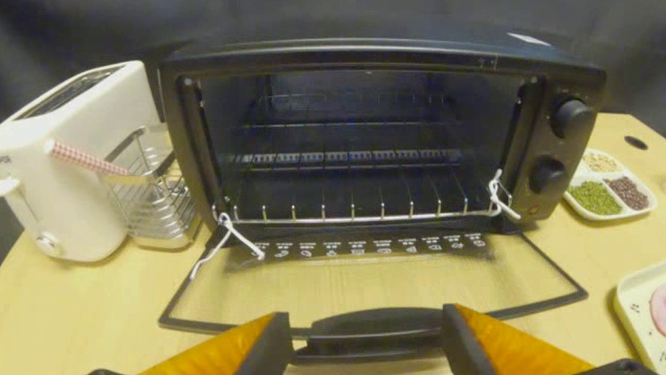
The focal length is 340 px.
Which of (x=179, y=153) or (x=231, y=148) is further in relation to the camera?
(x=231, y=148)

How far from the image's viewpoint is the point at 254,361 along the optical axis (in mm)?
104

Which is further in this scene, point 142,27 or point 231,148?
point 142,27

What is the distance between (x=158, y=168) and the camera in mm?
261

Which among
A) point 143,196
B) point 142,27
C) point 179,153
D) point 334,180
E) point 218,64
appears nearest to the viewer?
point 218,64

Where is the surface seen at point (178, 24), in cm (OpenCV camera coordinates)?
(-25.7, -29.3, 44.0)

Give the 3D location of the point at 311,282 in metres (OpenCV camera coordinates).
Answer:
(-0.020, 0.095, 0.284)

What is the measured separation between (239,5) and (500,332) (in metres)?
0.55

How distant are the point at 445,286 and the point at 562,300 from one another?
0.12 metres

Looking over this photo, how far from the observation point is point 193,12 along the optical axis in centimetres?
42.9

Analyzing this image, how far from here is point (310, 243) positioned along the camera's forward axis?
30.1 cm

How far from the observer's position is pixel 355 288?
0.905ft

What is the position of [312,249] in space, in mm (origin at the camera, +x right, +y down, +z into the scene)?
(-19, 66, 306)

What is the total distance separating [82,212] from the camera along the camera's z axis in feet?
0.86

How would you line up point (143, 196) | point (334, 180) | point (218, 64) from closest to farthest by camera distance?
point (218, 64) < point (143, 196) < point (334, 180)

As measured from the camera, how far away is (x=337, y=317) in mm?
248

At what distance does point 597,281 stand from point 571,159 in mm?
148

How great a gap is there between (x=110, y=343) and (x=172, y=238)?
14.3cm

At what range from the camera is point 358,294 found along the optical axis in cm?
27.0

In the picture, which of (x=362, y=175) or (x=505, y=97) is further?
(x=362, y=175)

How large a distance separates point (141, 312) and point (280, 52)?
28.0 centimetres

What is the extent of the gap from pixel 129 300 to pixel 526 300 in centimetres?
37.0

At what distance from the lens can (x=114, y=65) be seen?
33.8 cm
